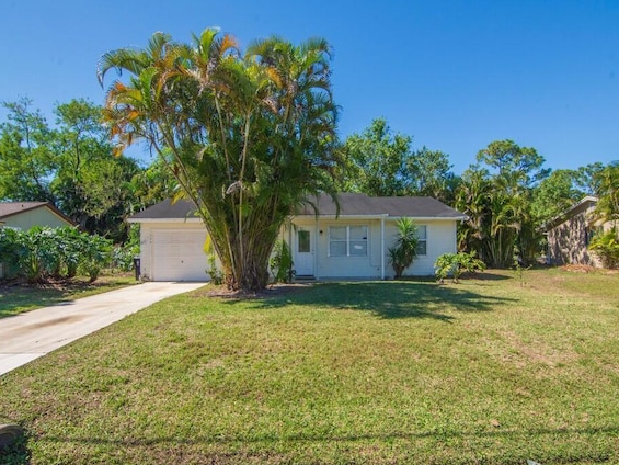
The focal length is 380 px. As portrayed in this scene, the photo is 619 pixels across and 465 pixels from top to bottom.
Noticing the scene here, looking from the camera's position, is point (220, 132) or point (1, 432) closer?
point (1, 432)

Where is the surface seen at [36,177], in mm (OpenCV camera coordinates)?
(-22146, -4480, 30566)

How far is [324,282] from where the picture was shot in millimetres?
13227

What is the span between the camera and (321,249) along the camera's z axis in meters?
15.2

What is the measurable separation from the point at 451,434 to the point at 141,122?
9.07 meters

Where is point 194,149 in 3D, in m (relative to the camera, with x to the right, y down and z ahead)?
(-2.90, -2.07, 9.55)

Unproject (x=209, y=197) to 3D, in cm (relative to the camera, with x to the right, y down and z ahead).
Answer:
(-256, -88, 970)

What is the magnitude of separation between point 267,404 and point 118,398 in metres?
1.49

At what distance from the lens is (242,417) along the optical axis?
11.4 feet

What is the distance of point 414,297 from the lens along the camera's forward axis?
9.07 metres

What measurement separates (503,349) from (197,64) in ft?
25.7

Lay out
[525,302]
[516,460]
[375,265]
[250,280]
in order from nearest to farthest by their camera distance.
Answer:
[516,460] → [525,302] → [250,280] → [375,265]

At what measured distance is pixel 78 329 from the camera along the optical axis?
634 centimetres

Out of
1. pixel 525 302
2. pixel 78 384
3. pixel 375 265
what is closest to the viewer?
pixel 78 384

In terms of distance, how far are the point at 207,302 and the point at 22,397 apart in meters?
4.99

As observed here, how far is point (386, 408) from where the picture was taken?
3664 mm

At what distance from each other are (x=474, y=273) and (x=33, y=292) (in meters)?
15.8

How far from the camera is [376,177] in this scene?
28363 millimetres

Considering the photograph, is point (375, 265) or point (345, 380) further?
point (375, 265)

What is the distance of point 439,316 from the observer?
695 centimetres

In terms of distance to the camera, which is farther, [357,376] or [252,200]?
[252,200]

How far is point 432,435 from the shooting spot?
3260 mm

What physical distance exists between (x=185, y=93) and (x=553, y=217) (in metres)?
22.8
